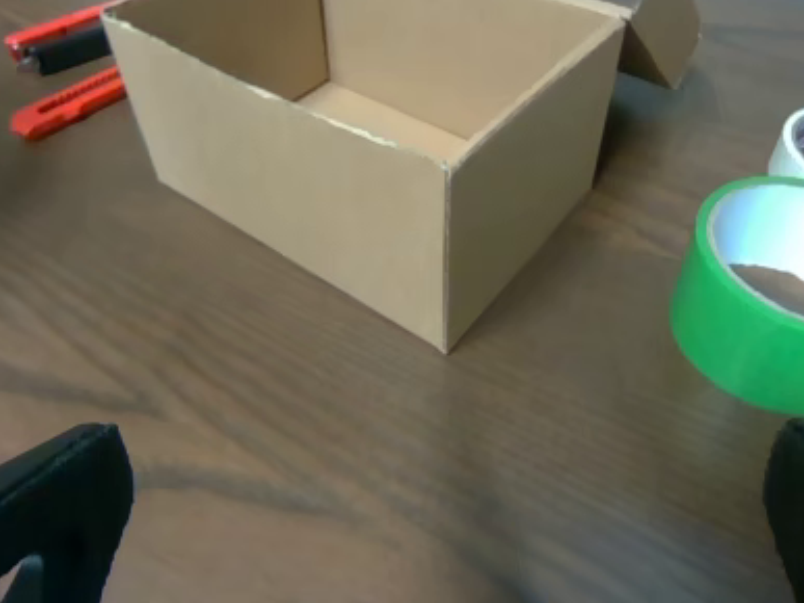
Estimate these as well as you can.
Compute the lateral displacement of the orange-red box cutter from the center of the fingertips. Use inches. 9.1 inches left
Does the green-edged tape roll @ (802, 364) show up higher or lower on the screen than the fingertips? higher
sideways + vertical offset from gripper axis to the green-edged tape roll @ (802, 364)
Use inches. 5.1 inches right, 3.0 inches down
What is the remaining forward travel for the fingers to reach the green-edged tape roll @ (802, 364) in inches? 5.2 inches
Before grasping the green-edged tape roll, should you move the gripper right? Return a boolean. true
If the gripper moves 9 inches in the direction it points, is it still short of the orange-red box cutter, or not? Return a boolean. true
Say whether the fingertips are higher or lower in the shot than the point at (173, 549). higher
